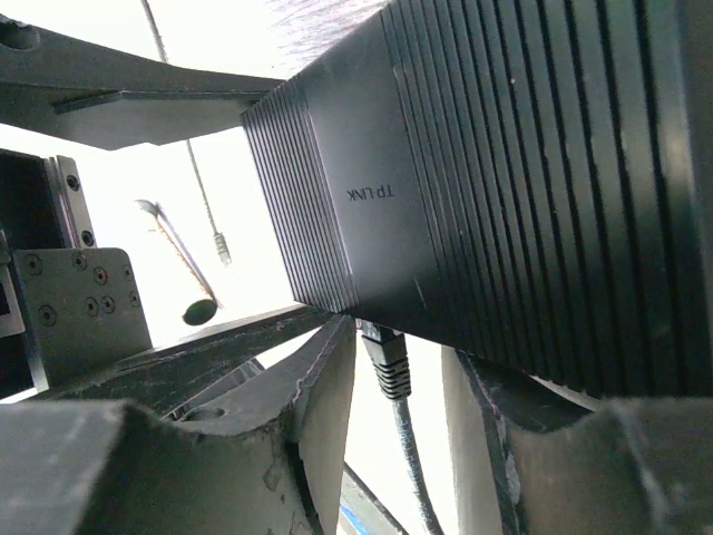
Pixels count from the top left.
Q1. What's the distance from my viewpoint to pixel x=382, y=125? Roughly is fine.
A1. 0.10 m.

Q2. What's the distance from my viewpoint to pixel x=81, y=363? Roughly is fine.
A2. 0.15 m.

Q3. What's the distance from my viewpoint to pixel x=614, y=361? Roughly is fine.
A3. 0.07 m.

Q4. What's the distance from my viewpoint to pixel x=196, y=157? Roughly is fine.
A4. 0.36 m.

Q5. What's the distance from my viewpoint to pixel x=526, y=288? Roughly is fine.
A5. 0.08 m.

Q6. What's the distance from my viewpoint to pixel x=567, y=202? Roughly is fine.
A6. 0.06 m.

